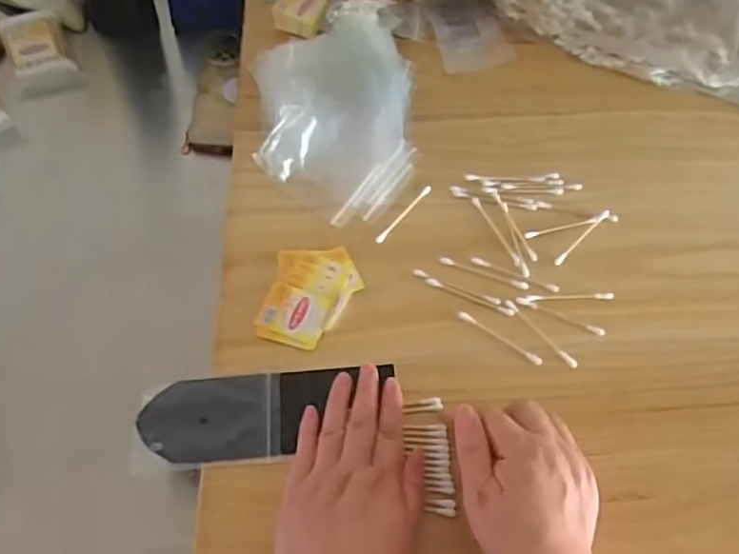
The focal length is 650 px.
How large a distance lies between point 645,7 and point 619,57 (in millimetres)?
62

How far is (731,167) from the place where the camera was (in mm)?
592

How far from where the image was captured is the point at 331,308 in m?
0.506

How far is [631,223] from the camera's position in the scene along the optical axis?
22.09 inches

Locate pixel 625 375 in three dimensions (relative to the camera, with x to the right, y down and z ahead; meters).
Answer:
(0.197, 0.076, 0.490)

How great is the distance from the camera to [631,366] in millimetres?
494

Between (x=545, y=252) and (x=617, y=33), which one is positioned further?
(x=617, y=33)

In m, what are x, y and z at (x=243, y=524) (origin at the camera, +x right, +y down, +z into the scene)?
(-0.081, 0.161, 0.426)

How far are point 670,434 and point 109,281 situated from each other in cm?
46.1

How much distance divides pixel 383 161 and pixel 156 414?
0.901 feet

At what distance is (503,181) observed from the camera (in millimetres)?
574

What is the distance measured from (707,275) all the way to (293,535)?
39.8 centimetres

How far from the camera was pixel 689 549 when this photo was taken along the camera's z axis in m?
0.423

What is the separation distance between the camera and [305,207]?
0.553 meters

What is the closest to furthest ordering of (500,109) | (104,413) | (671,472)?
(671,472), (104,413), (500,109)

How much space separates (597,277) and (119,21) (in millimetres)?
573

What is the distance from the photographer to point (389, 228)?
1.792ft

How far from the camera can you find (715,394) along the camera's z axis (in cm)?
48.8

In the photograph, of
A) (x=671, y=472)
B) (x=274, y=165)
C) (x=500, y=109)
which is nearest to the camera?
(x=671, y=472)

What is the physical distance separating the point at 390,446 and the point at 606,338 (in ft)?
0.639

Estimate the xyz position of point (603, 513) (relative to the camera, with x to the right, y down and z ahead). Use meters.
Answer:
(0.160, 0.162, 0.434)

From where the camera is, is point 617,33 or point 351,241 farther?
point 617,33

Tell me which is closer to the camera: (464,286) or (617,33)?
(464,286)
